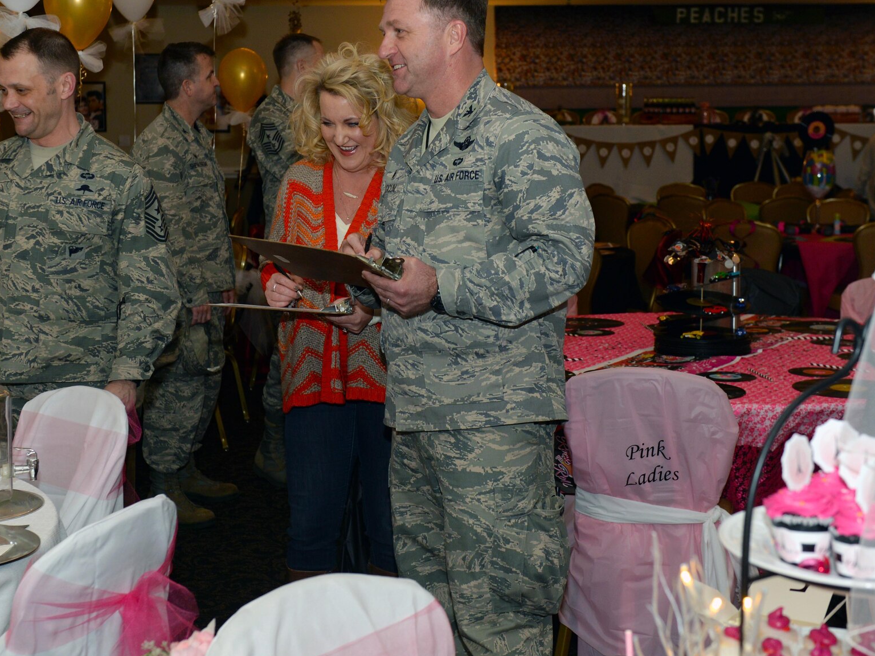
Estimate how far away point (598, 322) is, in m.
3.77
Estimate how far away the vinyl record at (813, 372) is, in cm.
291.2
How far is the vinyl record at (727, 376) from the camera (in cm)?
287.9
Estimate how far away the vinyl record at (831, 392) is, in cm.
273.8
